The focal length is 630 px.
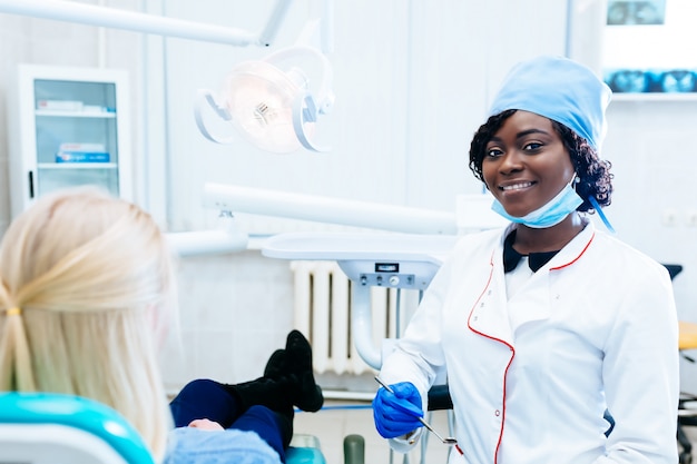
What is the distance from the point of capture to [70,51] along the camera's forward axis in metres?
2.98

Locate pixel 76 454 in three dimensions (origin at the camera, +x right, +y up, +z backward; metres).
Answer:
(-0.18, -0.15, -0.42)

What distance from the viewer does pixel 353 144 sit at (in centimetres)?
293

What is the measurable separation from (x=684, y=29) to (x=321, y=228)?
1826 mm

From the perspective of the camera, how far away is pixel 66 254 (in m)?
0.59

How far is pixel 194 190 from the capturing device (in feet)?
9.84

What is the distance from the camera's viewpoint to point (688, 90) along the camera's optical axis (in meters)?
2.77

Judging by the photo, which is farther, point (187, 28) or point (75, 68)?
point (75, 68)

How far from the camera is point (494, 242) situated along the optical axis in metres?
1.28

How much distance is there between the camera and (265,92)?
1.04 m

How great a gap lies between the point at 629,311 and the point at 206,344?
2463mm

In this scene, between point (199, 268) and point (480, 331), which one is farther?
point (199, 268)

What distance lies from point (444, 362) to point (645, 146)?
2.00 m

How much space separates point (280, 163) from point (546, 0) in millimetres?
1393

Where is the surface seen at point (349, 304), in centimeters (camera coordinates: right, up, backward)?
(0, -35, -305)

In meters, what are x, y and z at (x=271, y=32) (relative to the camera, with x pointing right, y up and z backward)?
(-0.13, 0.35, -1.10)

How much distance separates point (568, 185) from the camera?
1.11 metres

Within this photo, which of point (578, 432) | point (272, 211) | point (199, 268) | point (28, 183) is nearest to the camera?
point (578, 432)

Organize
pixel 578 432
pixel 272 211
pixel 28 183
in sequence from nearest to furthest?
1. pixel 578 432
2. pixel 272 211
3. pixel 28 183

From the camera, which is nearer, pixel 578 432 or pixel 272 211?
pixel 578 432

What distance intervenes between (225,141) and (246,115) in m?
0.11

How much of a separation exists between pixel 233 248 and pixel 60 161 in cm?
163

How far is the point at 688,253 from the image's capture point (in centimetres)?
286
